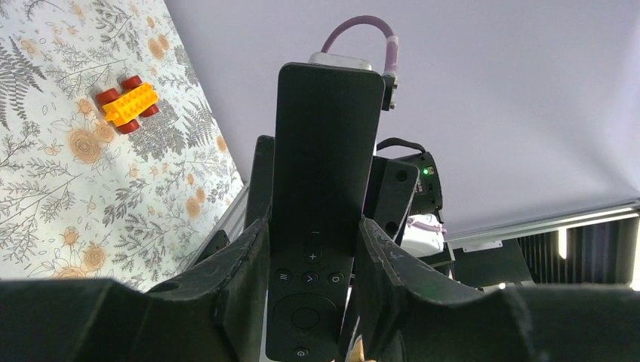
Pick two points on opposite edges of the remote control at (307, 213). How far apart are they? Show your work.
True size ~ 3.6 cm
Edges: (272, 210), (359, 218)
Size in pixels = sqrt((359 - 272)**2 + (218 - 210)**2) = 87 px
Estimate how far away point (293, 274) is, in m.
0.144
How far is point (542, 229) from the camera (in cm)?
80.9
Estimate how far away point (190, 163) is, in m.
0.624
